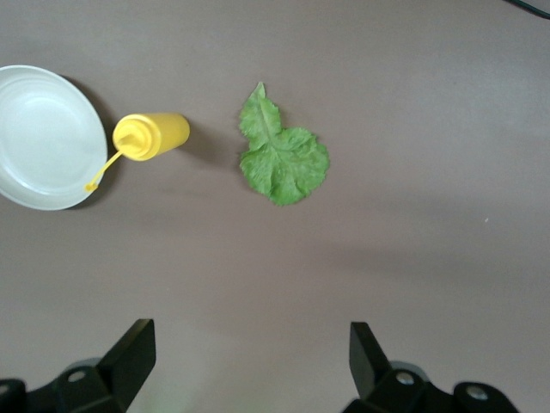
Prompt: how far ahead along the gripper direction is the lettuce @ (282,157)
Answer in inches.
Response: approx. 12.7 inches

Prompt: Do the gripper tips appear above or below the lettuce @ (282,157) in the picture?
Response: below

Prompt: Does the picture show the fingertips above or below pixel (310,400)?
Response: above

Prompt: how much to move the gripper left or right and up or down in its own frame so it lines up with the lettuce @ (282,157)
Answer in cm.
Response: right: 2.1 centimeters, then up: 9.4 centimeters

